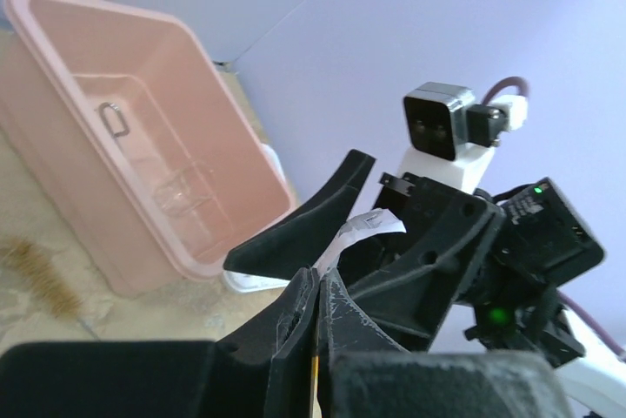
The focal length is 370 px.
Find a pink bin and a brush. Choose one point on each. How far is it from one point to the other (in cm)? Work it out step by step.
Pink bin: pixel (115, 111), depth: about 49.7 cm
Brush: pixel (25, 260), depth: about 34.7 cm
Difference across the image: about 18.1 cm
Depth difference = 49.7 - 34.7 = 15.0 cm
Straight-line distance = sqrt(difference across the image^2 + depth difference^2) = sqrt(18.1^2 + 15.0^2) = 23.5 cm
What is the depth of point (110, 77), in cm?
47.4
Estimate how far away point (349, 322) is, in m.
0.09
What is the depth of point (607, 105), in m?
0.58
